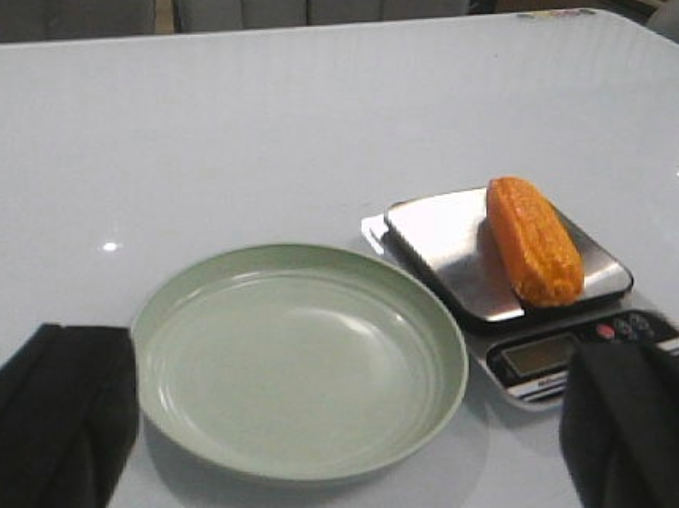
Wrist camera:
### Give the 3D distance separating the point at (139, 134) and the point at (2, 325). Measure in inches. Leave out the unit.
10.3

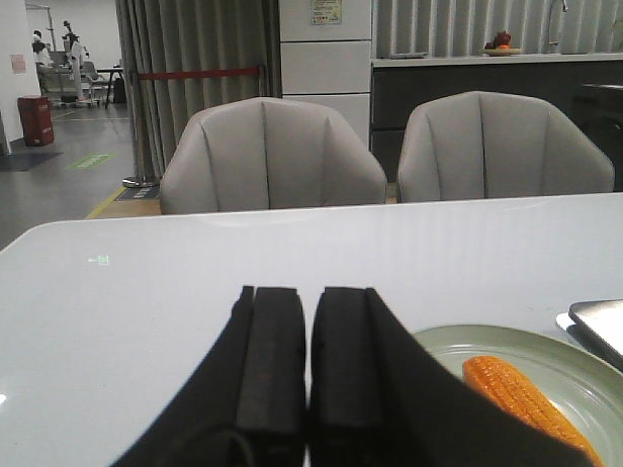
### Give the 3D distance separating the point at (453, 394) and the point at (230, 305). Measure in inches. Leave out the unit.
19.7

